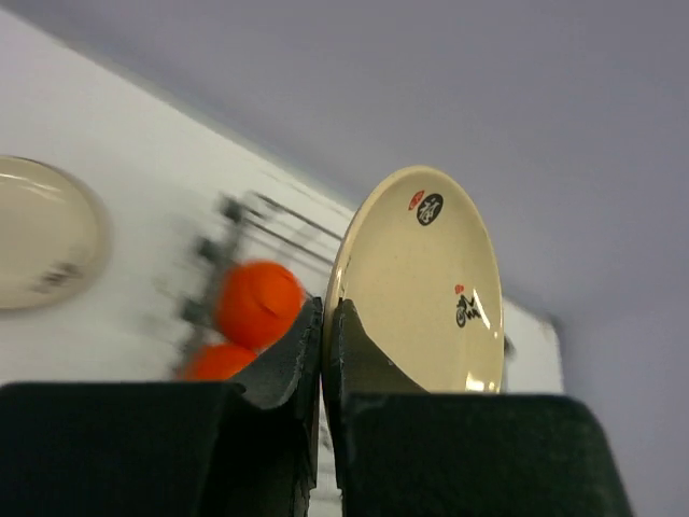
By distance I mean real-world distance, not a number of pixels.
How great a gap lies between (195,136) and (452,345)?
0.481m

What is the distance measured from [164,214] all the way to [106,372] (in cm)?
19.0

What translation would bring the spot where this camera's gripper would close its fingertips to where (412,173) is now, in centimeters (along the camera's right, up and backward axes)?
(3.5, 6.2, -3.4)

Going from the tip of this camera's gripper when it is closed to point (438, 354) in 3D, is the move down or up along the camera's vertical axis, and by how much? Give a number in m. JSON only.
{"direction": "down", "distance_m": 0.025}

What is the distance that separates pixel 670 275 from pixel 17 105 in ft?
3.553

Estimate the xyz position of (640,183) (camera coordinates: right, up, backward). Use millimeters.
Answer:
(439, 119, -631)

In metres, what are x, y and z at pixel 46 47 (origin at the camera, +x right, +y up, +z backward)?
(-0.360, 0.253, -0.491)

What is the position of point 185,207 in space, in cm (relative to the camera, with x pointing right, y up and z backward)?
(-20.6, 6.8, -52.1)

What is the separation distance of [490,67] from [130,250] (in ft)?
1.532

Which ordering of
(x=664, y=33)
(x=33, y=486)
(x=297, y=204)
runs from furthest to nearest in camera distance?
1. (x=297, y=204)
2. (x=664, y=33)
3. (x=33, y=486)

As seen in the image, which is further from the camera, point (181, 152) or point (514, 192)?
point (514, 192)

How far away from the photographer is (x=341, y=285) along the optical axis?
0.459 feet

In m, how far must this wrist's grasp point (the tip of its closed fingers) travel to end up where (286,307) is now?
0.338

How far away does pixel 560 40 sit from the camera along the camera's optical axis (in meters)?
0.463

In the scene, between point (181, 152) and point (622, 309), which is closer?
point (181, 152)

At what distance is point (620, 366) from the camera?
2.727ft

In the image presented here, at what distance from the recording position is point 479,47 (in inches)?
18.88

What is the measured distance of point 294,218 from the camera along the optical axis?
61.5 centimetres

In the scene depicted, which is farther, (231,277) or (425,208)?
(231,277)

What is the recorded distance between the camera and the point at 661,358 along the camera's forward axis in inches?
30.75

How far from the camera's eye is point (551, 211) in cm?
70.4

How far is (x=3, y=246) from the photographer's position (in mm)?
392

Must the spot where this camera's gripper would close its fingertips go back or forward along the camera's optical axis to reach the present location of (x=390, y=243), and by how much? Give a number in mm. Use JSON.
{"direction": "forward", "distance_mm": 39}

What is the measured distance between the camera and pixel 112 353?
0.414 metres

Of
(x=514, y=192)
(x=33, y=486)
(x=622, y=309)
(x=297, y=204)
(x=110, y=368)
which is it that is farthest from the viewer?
(x=622, y=309)

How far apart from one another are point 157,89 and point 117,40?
0.227ft

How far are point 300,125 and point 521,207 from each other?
0.386 metres
